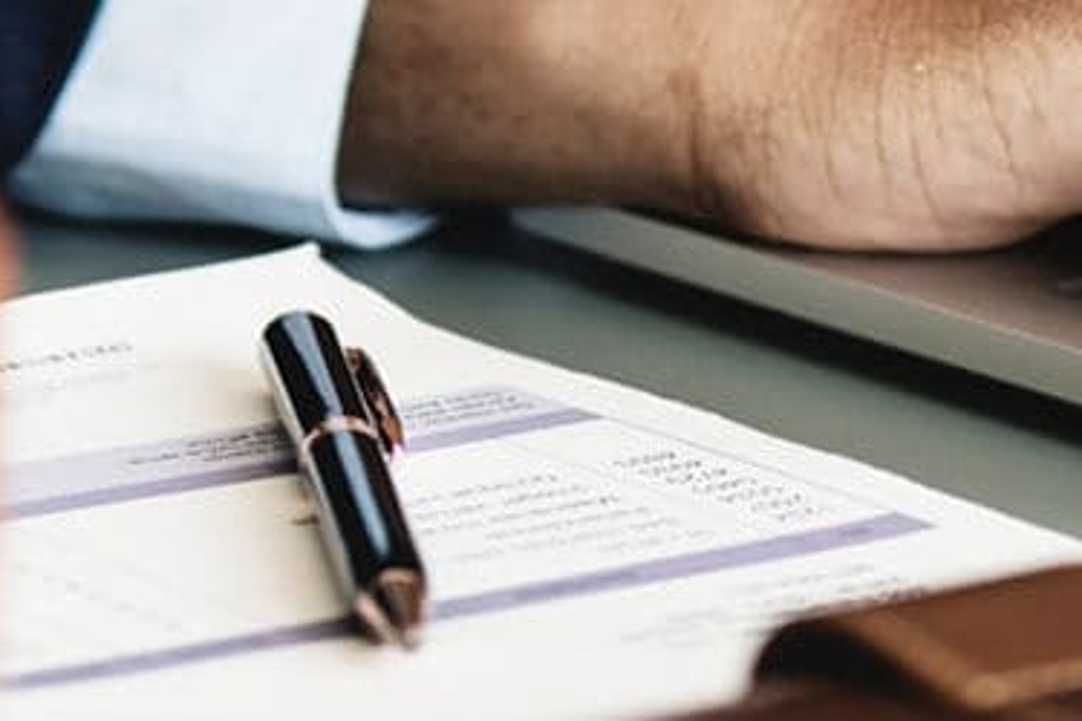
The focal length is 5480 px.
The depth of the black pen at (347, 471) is 91.0 centimeters.
